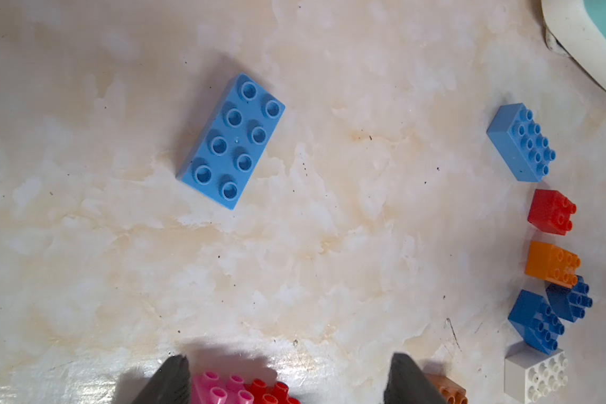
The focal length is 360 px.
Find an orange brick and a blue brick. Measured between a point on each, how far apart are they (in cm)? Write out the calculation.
Orange brick: at (553, 263), depth ≈ 32.8 cm
Blue brick: at (222, 162), depth ≈ 18.5 cm
Offset in the image plane ≈ 29.3 cm
Depth offset = 32.8 - 18.5 = 14.3 cm
Straight-line distance = √(offset in the image plane² + depth offset²) = √(29.3² + 14.3²) = 32.6 cm
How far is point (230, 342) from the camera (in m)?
0.21
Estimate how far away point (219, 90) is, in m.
0.20
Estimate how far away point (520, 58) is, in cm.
32.7
